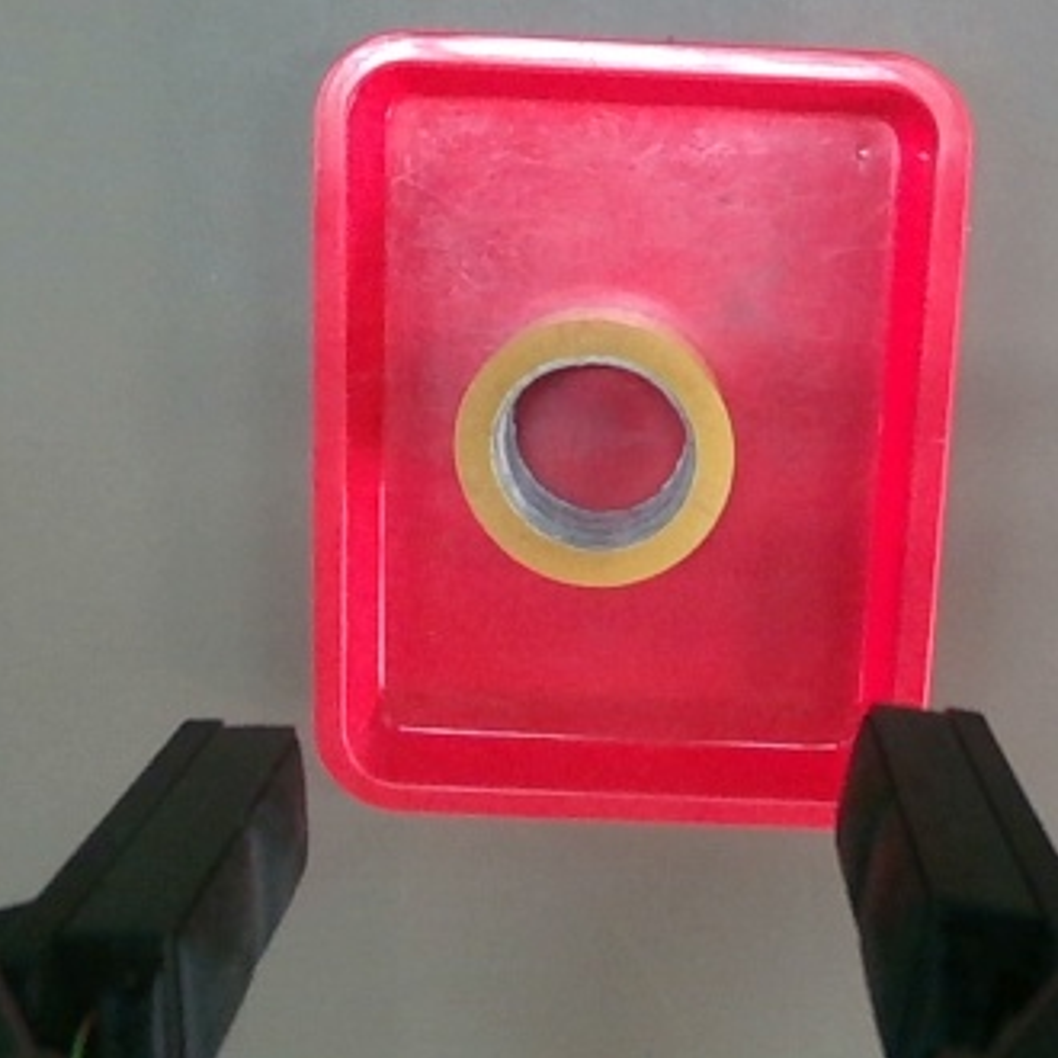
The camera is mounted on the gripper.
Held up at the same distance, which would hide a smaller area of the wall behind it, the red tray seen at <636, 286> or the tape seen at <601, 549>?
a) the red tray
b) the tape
b

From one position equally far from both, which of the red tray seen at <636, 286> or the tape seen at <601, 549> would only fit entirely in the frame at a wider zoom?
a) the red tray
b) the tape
a

